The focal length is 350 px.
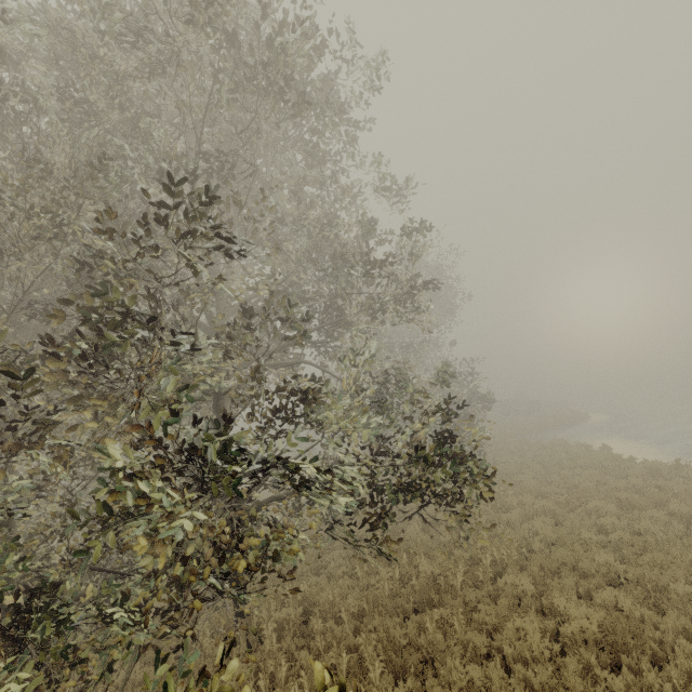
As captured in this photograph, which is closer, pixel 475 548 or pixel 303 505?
pixel 475 548

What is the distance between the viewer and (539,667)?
576 centimetres

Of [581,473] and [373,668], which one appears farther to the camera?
[581,473]

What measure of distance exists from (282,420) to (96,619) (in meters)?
3.23

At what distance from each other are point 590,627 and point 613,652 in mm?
394

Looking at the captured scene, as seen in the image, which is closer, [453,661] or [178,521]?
[178,521]

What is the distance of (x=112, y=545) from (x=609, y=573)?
10127mm

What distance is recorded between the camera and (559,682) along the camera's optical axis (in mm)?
5461

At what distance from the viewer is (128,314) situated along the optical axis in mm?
3719

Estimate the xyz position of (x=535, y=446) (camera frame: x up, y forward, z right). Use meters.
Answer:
(-6.72, 23.25, 12.75)

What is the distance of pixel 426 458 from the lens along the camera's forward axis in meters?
5.77

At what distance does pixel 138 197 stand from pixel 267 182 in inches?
136

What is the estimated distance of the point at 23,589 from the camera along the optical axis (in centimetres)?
525

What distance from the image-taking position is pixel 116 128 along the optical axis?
6258 mm

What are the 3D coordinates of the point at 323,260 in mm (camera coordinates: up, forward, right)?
(2962, 11922, -764)

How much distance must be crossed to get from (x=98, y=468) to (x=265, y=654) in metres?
6.00

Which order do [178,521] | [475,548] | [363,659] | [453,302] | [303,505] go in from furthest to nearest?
1. [453,302]
2. [303,505]
3. [475,548]
4. [363,659]
5. [178,521]

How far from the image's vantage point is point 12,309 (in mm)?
5508

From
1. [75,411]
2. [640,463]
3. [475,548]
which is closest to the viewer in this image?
[75,411]

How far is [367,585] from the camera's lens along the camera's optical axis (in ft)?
31.4

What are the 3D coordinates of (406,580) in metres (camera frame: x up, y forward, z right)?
(-6.21, 9.17, 1.59)

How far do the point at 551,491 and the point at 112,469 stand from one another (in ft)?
52.2

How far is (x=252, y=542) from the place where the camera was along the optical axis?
11.8 ft
